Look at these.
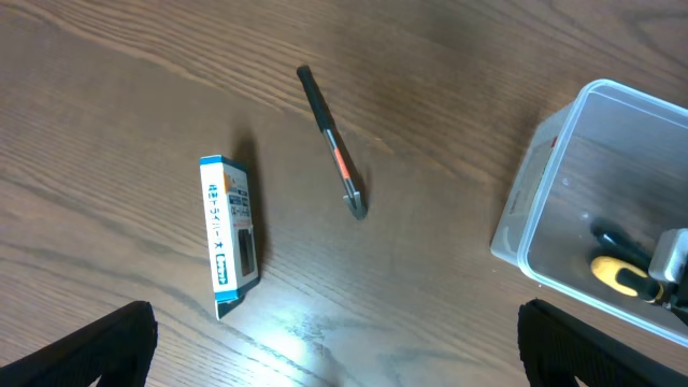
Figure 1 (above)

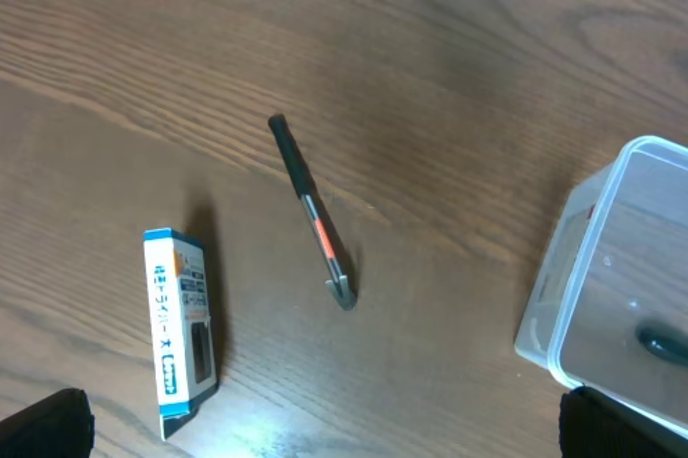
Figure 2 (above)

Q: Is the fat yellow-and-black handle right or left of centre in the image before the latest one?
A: right
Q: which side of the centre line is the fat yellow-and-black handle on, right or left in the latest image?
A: right
